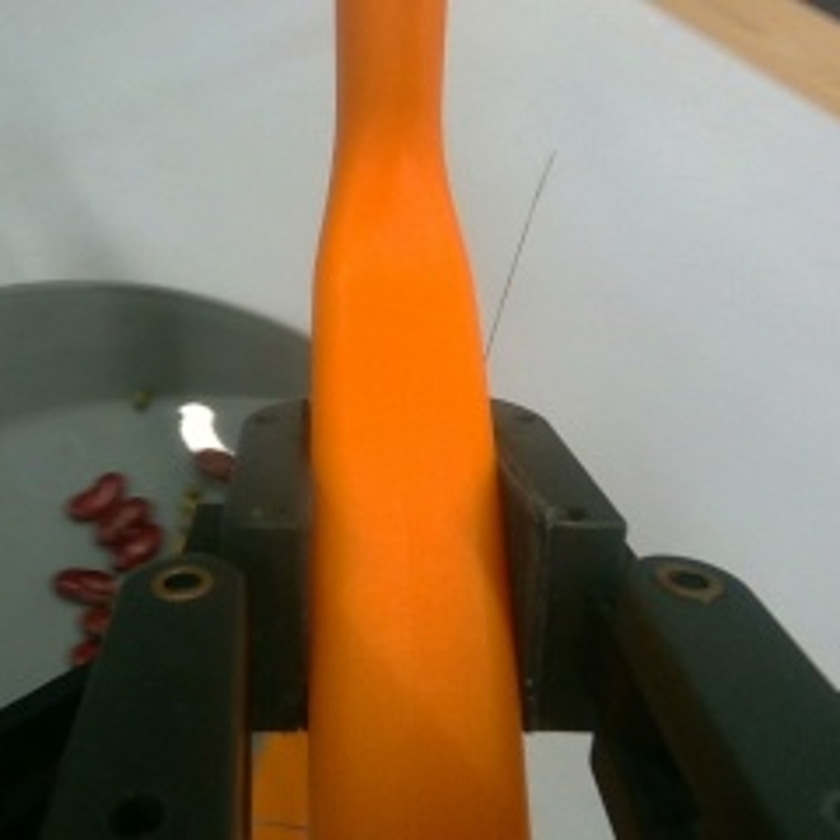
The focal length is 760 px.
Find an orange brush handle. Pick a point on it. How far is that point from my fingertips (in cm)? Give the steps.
Where the fingertips would meet: pixel (381, 463), depth ~ 11.2 cm
Orange brush handle: pixel (418, 729), depth ~ 7.5 cm
Forward = object depth - fingertip depth = 7.5 - 11.2 = -3.7 cm
Right of the fingertips ~ 0.1 cm
Down from the fingertips ~ 2.4 cm
Distance = sqrt(forward**2 + right**2 + down**2) = sqrt((-3.7)**2 + 0.1**2 + 2.4**2) = 4.4 cm
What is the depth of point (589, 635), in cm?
7.7
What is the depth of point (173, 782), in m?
0.05
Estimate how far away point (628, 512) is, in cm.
20.2
